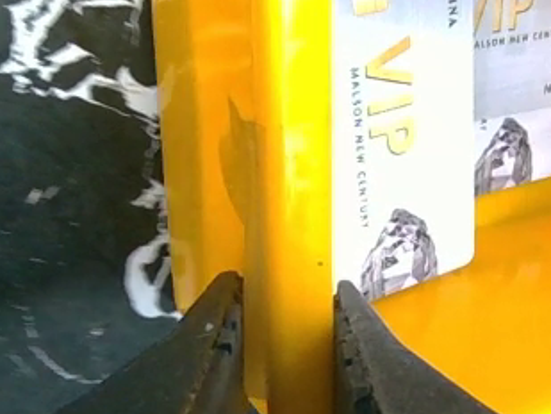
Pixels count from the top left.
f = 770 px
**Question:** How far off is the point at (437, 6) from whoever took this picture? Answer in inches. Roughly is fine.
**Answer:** 7 in.

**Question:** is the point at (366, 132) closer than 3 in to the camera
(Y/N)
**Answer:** N.

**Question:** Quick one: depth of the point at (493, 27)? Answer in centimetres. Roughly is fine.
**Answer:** 20 cm.

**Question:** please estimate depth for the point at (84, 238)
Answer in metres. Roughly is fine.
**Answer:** 0.18 m.

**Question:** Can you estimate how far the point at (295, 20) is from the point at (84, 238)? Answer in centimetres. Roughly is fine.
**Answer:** 10 cm.

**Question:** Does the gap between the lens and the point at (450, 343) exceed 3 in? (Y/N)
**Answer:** Y.

